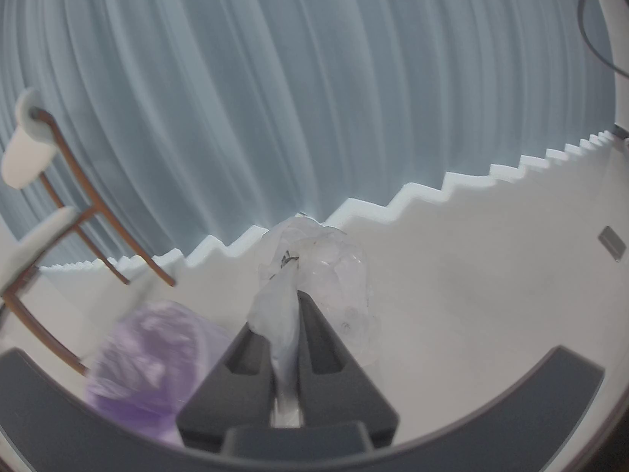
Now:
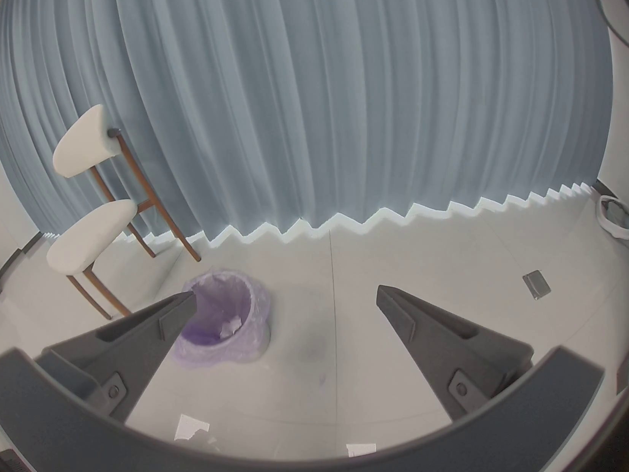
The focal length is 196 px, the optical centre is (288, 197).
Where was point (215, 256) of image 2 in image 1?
[195, 277]
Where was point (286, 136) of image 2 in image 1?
[261, 92]
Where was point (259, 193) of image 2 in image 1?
[239, 184]
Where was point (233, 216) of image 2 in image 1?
[209, 222]
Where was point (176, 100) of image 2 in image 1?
[124, 79]
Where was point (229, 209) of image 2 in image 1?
[203, 212]
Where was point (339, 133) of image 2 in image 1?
[334, 76]
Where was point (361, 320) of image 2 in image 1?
[418, 357]
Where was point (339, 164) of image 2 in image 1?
[343, 123]
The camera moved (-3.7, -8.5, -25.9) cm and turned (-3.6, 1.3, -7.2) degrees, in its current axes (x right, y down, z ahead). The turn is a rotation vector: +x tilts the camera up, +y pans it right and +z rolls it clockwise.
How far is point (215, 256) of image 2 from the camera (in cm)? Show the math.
In image 1: (195, 277)
Lens distortion: too large to triangulate
Depth ≈ 90.9 cm
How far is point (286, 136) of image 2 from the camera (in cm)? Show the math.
In image 1: (261, 92)
Lens distortion: too large to triangulate
Depth ≈ 72.3 cm
